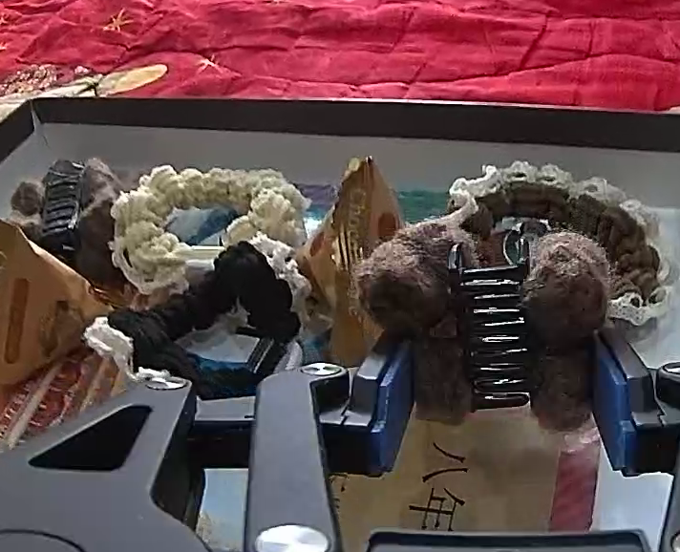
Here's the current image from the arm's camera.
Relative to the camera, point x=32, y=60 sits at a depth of 47.8 cm.
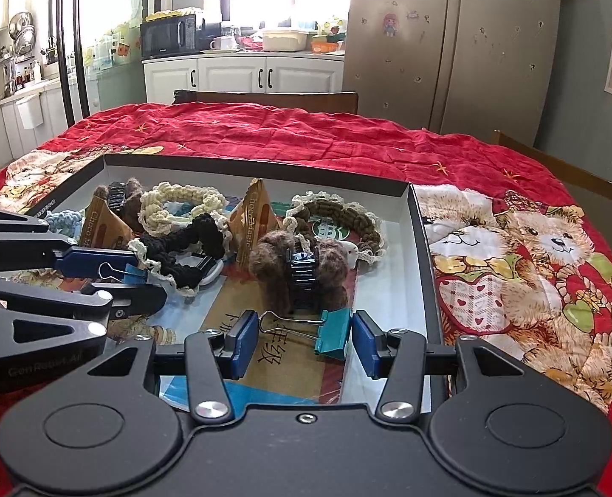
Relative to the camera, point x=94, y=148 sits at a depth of 39.3 cm.
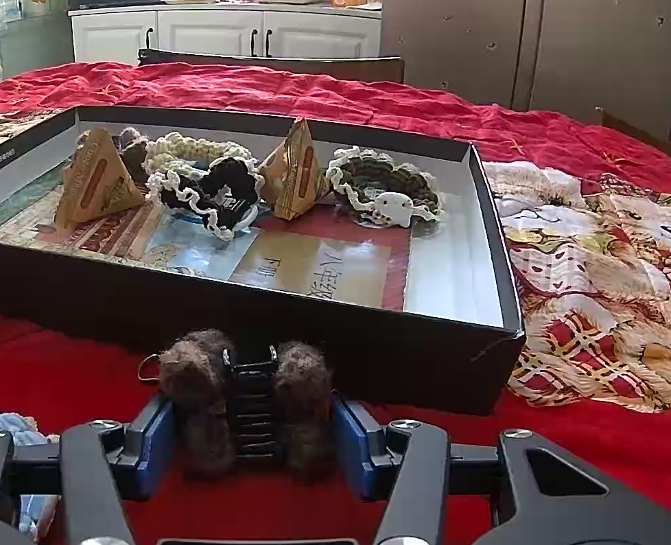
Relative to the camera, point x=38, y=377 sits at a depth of 17.7 cm.
